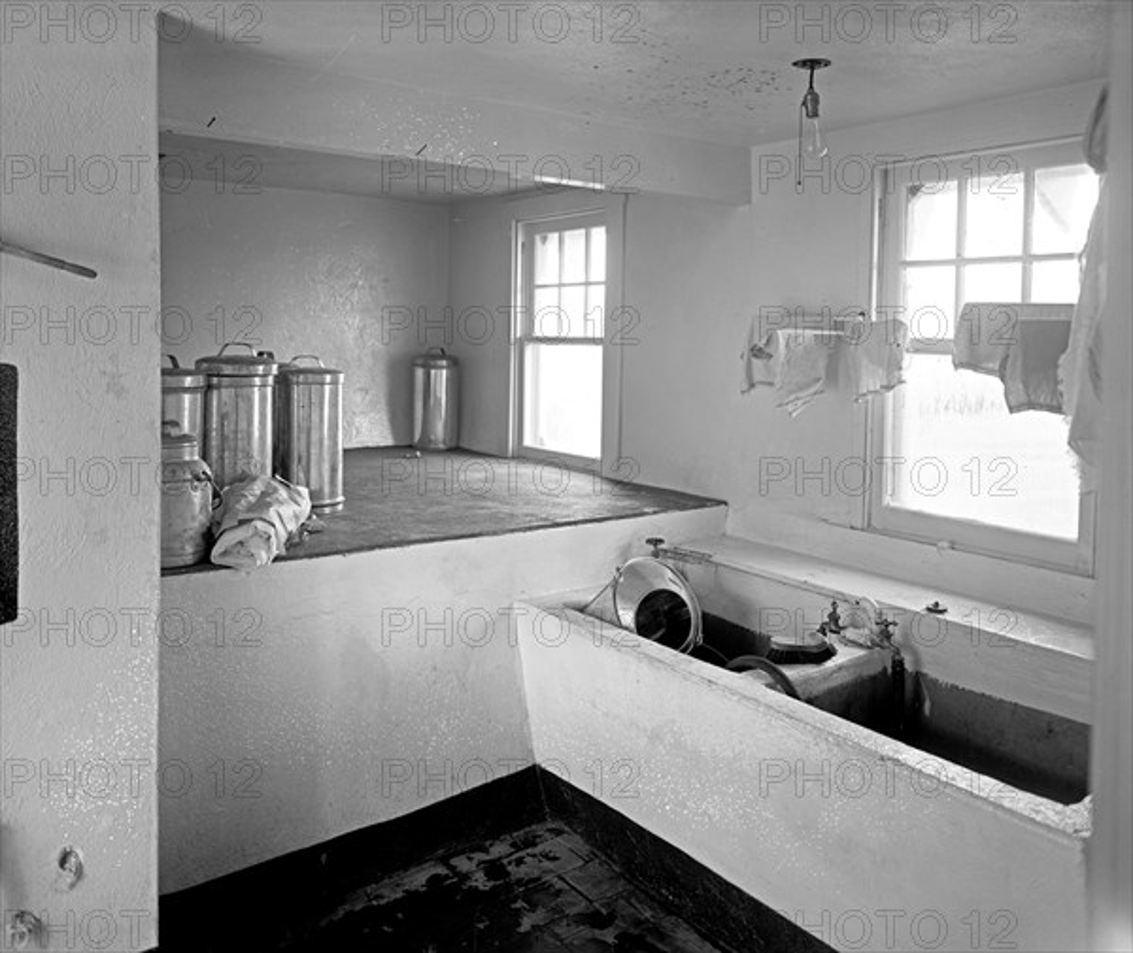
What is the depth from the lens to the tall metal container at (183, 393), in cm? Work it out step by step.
Opposite edges: (165, 354), (201, 443)
Actual size across the view ≈ 29.5 cm
Size in pixels = √((201 - 165)² + (443 - 354)²) = 96 px
Focal length ≈ 1030 px
Distance from the camera = focal length · actual size / size in pixels = 1030 · 29.5 / 96 = 316.5 cm
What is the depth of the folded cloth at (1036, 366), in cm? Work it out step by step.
Opposite edges: (1039, 317), (1030, 411)
Actual size across the view ≈ 23.0 cm
Size in pixels = √((1039 - 1030)² + (411 - 317)²) = 94 px
Distance from the camera = focal length · actual size / size in pixels = 1030 · 23.0 / 94 = 252.0 cm
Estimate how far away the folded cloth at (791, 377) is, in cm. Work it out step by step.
Opposite edges: (744, 362), (833, 362)
Actual size across the view ≈ 30.3 cm
Size in pixels = 833 - 744 = 89 px
Distance from the camera = focal length · actual size / size in pixels = 1030 · 30.3 / 89 = 350.7 cm
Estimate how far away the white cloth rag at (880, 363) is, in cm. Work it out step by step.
Opposite edges: (876, 319), (876, 395)
Actual size across the view ≈ 24.4 cm
Size in pixels = 395 - 319 = 76 px
Distance from the camera = focal length · actual size / size in pixels = 1030 · 24.4 / 76 = 330.7 cm
